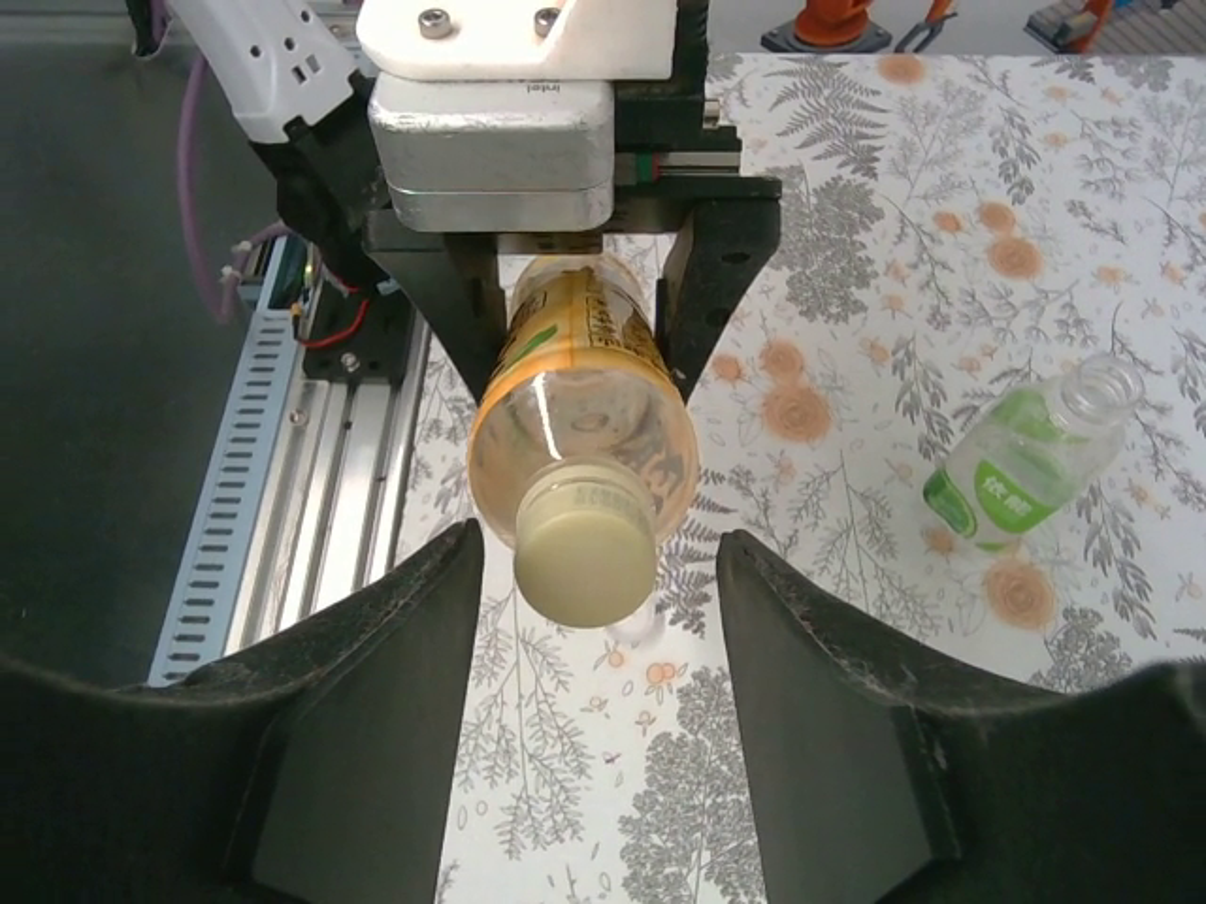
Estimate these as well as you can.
Query: Viewed from the camera, which direction does the white-green label at (1005, 494) move if it trades places with the pale round bottle cap at (586, 550): right or left?
Result: left
Query: If the gripper traveled in a straight line from the camera to each object, which trip would be longer, the pale round bottle cap at (586, 550) or the white-green label at (1005, 494)?
Result: the white-green label
Query: Suppose a toy car drives from the white-green label at (1005, 494) straight to the photo's left side. Does it have to cross the middle of the photo?
Result: yes
Query: In a depth map from this camera where larger values mean farther, would the white-green label at (1005, 494) have a smaller value than the pale round bottle cap at (586, 550)?
Result: no
